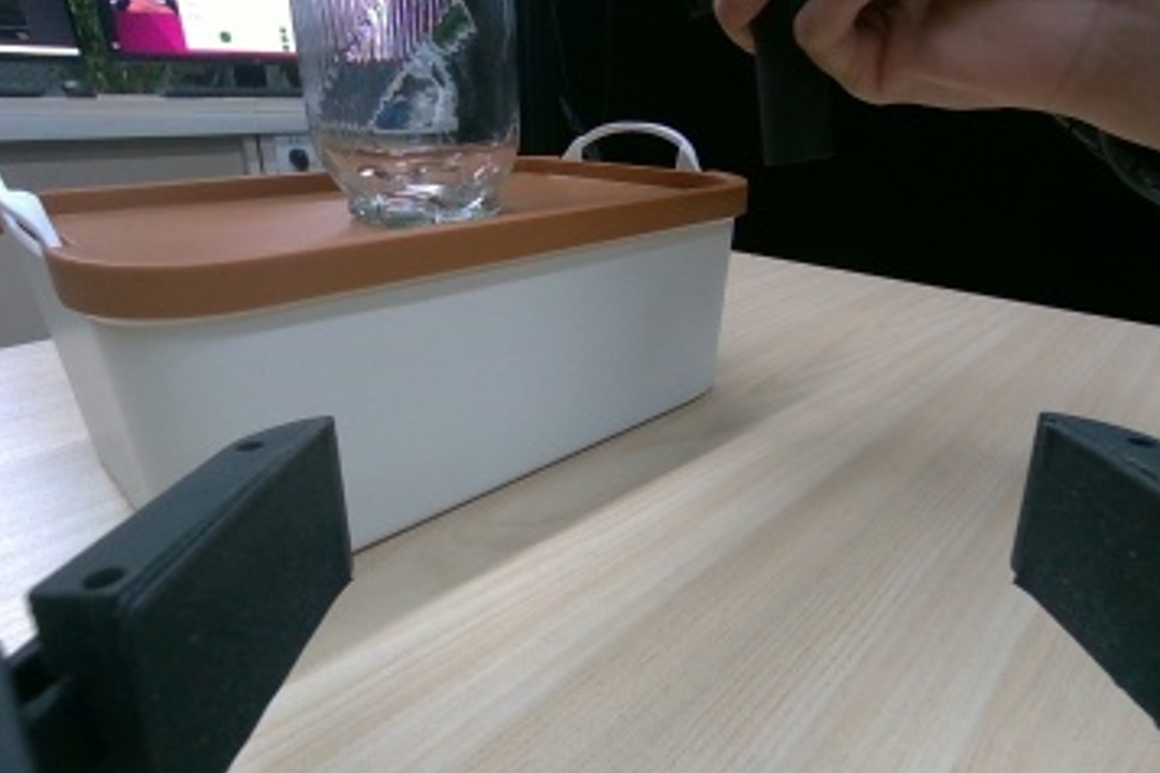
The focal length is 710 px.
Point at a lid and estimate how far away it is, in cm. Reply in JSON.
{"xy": [144, 264], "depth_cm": 15.9}
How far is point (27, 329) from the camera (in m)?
1.298
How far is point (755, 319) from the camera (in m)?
0.448
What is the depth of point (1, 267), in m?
1.244
